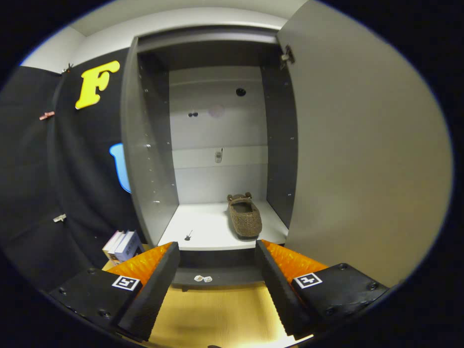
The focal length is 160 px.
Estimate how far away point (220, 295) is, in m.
0.438
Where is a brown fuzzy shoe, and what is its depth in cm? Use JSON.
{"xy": [241, 207], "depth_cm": 47.9}
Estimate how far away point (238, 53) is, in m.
0.382
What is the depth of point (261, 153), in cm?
57.2
